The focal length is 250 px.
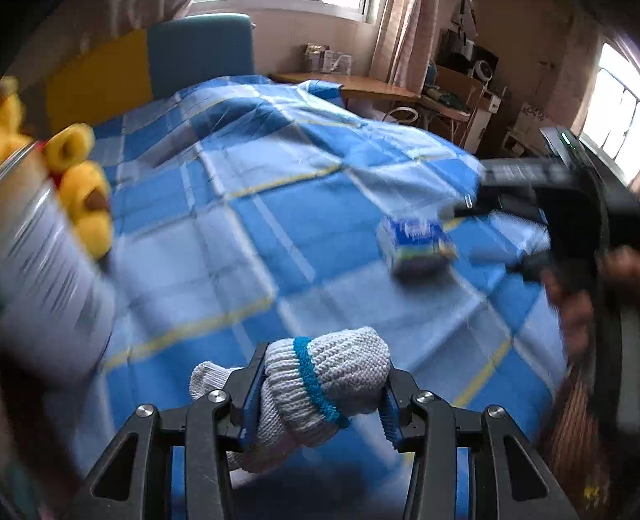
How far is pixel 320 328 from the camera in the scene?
18.7cm

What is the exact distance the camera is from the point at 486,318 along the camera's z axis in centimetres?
20.3

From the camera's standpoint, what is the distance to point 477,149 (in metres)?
1.80

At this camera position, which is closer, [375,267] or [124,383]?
[124,383]

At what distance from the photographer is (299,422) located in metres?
0.08

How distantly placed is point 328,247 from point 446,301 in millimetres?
126

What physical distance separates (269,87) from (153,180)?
434 millimetres

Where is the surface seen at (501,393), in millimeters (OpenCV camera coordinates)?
(156, 110, 150)

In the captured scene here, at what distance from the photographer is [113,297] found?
0.577 ft

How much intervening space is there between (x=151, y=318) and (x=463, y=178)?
51.7cm

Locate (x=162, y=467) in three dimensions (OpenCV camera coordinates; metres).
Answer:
(-0.047, 0.059, 0.043)

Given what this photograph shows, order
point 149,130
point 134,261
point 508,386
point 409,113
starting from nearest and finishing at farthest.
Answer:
1. point 508,386
2. point 134,261
3. point 149,130
4. point 409,113

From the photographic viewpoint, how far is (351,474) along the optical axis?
11.2 centimetres

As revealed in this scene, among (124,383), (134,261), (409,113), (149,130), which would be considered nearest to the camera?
(124,383)

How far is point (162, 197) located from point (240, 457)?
1.032 feet

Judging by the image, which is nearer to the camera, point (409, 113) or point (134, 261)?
point (134, 261)

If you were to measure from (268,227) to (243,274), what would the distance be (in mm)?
65

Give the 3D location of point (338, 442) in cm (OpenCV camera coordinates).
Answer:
(1.2, 11.4, 12.7)

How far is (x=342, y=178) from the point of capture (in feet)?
1.09

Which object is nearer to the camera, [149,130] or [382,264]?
[382,264]

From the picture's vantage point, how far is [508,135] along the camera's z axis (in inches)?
63.14

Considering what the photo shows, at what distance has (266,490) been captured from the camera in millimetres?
100
